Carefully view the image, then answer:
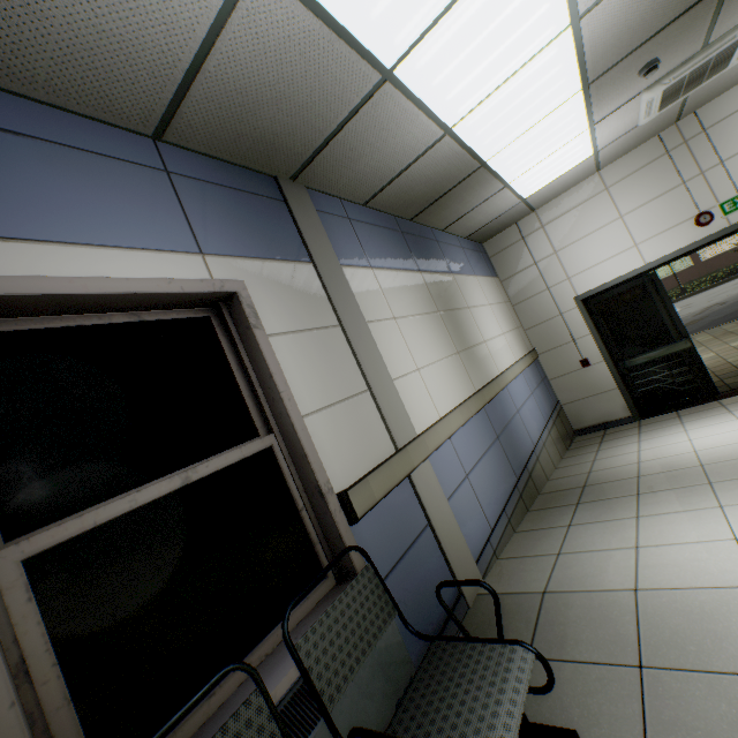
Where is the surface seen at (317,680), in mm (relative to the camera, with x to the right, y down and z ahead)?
(-185, 1127, 1333)

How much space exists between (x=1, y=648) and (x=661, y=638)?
8.14 feet

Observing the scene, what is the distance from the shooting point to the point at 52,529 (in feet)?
3.96

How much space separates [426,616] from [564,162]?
535cm

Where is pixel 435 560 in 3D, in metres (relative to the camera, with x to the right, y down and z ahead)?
(0.44, 1.26, 2.42)

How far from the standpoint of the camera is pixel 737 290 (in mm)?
15039

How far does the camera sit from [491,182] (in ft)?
14.5

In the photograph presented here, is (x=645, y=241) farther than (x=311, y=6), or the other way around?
(x=645, y=241)

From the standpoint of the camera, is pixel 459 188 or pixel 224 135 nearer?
pixel 224 135

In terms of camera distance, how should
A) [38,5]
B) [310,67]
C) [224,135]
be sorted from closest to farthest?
1. [38,5]
2. [310,67]
3. [224,135]

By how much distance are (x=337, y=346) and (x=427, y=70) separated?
6.05ft

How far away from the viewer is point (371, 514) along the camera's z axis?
84.9 inches

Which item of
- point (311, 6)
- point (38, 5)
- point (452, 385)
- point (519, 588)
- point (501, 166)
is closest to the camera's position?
point (38, 5)

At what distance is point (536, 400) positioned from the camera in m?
5.66

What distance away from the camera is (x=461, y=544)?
2662 millimetres

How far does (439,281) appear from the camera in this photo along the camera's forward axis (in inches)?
176

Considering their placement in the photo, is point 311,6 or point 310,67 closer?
point 311,6

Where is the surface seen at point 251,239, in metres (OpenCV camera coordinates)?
(-0.72, -0.80, 2.29)

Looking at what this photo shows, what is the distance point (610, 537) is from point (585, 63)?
3.71m

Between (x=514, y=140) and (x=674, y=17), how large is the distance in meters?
1.32

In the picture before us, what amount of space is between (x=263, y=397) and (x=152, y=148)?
1460 mm

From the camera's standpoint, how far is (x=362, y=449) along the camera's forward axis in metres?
2.31

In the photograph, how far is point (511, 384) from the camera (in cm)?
503
